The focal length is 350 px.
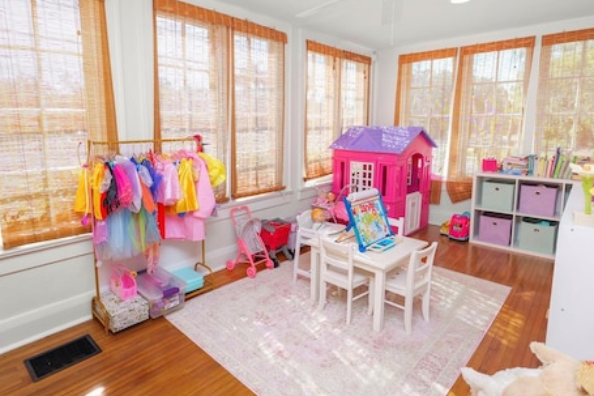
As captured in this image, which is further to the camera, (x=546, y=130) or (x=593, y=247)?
(x=546, y=130)

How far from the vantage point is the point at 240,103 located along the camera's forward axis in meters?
3.42

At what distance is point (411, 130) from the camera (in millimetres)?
4211

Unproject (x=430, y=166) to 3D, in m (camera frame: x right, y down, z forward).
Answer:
(1.75, -0.44, 4.83)

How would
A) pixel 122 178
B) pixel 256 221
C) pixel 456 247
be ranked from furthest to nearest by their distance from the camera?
pixel 456 247 > pixel 256 221 > pixel 122 178

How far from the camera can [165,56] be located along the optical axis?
276 centimetres

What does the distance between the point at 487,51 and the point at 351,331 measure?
12.3 ft

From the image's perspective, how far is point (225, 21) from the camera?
309 centimetres

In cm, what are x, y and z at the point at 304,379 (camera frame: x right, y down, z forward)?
(3, 102, 211)

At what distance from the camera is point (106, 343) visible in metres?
2.34

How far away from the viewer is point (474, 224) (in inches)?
176

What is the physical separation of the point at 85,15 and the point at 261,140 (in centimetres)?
195

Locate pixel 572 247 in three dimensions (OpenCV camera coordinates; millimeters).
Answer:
(1172, 203, 1644)

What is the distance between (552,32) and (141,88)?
4.35 metres

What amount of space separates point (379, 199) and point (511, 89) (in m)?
2.68

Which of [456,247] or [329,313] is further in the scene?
[456,247]

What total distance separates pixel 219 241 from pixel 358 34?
9.93 ft

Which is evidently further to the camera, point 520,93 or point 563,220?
point 520,93

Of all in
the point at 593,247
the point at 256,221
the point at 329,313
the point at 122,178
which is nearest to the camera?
the point at 593,247

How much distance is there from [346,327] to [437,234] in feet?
8.62

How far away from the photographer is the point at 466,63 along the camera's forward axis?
14.8ft

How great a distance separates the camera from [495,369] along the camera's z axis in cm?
230

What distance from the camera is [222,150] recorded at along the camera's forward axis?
3354 mm
